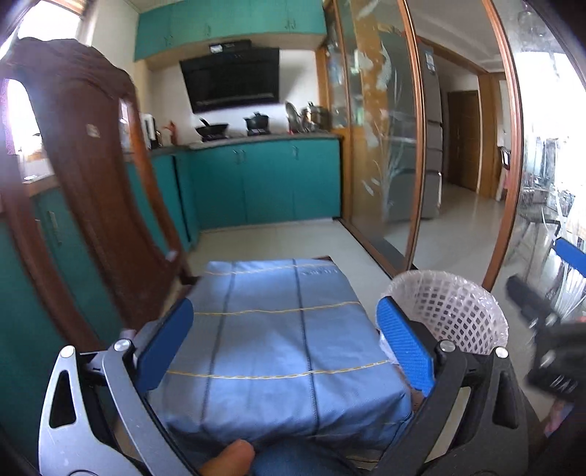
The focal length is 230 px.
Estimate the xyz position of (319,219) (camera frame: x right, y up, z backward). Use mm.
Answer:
(329, 144, -2084)

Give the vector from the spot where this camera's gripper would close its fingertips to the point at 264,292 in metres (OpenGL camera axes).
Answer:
(-0.045, -0.100, -0.385)

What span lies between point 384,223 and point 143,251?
1.279 metres

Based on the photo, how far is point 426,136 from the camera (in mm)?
772

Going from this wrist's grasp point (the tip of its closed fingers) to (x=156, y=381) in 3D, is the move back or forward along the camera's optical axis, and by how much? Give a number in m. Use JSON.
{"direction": "back", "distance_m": 0.063}

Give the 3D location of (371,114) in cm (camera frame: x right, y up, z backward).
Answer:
(55.9, 77.1, -121.0)

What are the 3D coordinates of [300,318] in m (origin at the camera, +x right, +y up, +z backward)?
(0.034, -0.166, -0.431)

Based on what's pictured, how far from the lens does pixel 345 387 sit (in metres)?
0.273

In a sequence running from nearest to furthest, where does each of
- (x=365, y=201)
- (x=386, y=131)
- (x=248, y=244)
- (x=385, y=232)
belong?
(x=386, y=131) → (x=385, y=232) → (x=365, y=201) → (x=248, y=244)

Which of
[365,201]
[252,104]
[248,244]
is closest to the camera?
[365,201]

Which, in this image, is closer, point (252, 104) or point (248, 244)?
point (248, 244)

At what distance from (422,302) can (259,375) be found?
15.69 inches

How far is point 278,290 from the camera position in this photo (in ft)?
1.708

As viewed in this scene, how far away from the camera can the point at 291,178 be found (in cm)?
189.0

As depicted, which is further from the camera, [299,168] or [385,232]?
[299,168]

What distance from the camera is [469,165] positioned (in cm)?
314.4

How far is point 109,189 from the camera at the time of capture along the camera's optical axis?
0.989ft

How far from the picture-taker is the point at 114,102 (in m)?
0.310

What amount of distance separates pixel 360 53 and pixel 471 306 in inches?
62.25

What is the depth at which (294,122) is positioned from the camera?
1.822 m

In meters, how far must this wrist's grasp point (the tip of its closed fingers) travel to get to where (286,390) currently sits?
0.252

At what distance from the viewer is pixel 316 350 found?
1.145ft

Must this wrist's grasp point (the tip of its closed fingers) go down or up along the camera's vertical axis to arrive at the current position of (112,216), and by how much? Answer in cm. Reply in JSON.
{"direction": "up", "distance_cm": 6.6}

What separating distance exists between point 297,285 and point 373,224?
1.103 metres

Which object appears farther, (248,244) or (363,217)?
(248,244)

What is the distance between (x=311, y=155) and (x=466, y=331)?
1.735 m

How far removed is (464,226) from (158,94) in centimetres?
362.8
